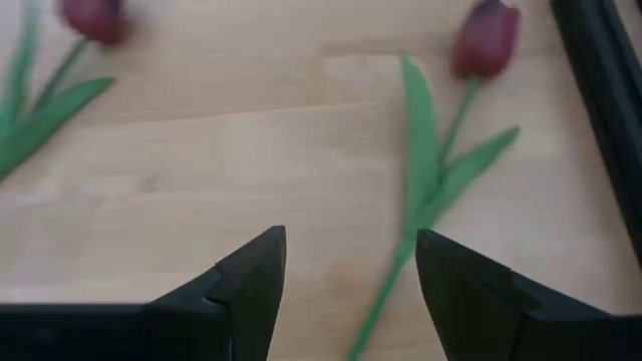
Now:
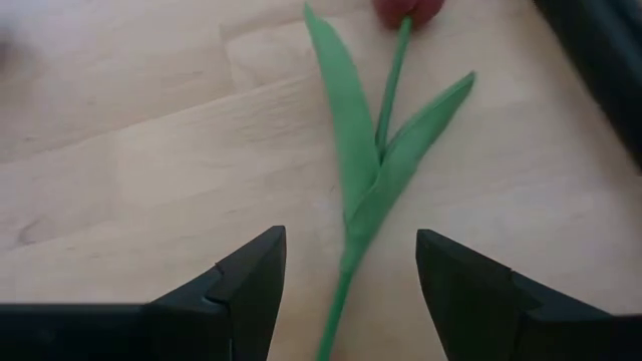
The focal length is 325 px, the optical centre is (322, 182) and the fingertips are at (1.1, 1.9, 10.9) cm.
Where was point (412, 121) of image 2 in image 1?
[467, 157]
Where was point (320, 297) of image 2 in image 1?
[375, 274]
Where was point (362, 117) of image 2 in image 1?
[429, 147]
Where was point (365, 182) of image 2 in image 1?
[423, 196]
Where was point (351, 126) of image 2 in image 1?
[419, 153]
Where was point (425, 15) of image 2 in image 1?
[491, 74]
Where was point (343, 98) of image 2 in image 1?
[418, 129]
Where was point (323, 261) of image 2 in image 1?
[382, 248]
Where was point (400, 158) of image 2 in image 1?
[452, 184]
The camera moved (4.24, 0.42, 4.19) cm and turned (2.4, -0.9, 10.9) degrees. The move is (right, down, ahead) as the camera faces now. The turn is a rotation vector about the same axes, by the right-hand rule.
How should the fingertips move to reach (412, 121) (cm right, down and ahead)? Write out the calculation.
In image 1: (467, 157)
Lens distortion: small
Without the rotation = (467, 157) rotated by (-2.4, 0.9, -10.9) degrees = (466, 143)
Shift in x = 466 − 412 = 54 px
Pixels from centre = 466 − 322 = 144 px
Depth = (focal length × move right − pixels from centre × move ahead) ÷ shift = (325 × 4.24 − 144 × 4.19) ÷ 54 = (1378 − 603.36) ÷ 54 = 774.64 ÷ 54 = 14.3 cm
Right of the camera = (x − centre x) × depth ÷ focal length = (412 − 322) × 14.3 ÷ 325 = 4.0 cm
Down from the camera = (y − centre y) × depth ÷ focal length = (121 − 182) × 14.3 ÷ 325 = -2.7 cm
Offset = (right, down, depth) − fingertips = (4.0, -2.7, 14.3) − (1.1, 1.9, 10.9) = (2.9, -4.6, 3.4) cm
Would the fingertips close on that exact spot? no
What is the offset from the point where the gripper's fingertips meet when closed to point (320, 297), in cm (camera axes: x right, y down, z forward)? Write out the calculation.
In image 1: (375, 274)
Lens distortion: small
Without the rotation = (375, 274) rotated by (-2.4, 0.9, -10.9) degrees = (399, 277)
Shift in x = 399 − 320 = 79 px
Pixels from centre = 399 − 322 = 77 px
Depth = (focal length × move right − pixels from centre × move ahead) ÷ shift = (325 × 4.24 − 77 × 4.19) ÷ 79 = (1378 − 322.63) ÷ 79 = 1055.37 ÷ 79 = 13.4 cm
Right of the camera = (x − centre x) × depth ÷ focal length = (320 − 322) × 13.4 ÷ 325 = -0.1 cm
Down from the camera = (y − centre y) × depth ÷ focal length = (297 − 182) × 13.4 ÷ 325 = 4.7 cm
Offset = (right, down, depth) − fingertips = (-0.1, 4.7, 13.4) − (1.1, 1.9, 10.9) = (-1.2, 2.8, 2.5) cm
Would the fingertips close on that exact spot? no
